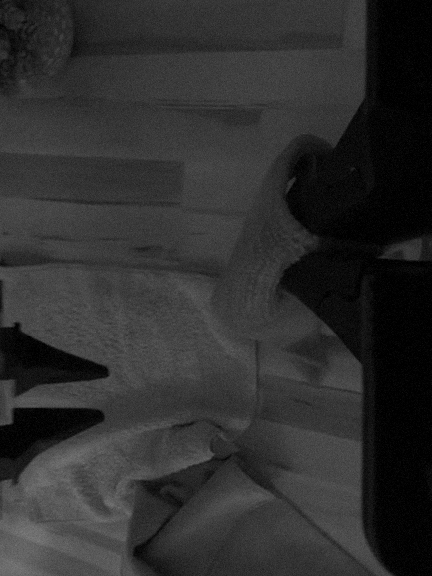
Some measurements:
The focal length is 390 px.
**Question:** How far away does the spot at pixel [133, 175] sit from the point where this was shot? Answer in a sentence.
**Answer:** It's about 352 millimeters away.

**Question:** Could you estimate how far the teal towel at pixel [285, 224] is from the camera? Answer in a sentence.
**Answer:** It's 86 millimeters away.

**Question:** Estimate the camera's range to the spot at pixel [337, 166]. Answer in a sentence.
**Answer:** The spot at pixel [337, 166] sits about 66 millimeters away.

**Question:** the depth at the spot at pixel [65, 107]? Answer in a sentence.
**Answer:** That's 363 millimeters.

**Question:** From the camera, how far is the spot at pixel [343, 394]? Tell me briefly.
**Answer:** Around 324 millimeters.

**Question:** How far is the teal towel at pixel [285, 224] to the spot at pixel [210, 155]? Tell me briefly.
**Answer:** About 262 millimeters.

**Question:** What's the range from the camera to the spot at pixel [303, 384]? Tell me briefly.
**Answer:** Somewhere near 333 millimeters.

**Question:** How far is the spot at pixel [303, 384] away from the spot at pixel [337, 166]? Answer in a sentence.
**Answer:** I'd say 292 millimeters.

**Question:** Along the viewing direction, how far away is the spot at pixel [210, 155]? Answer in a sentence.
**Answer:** The spot at pixel [210, 155] sits about 328 millimeters away.

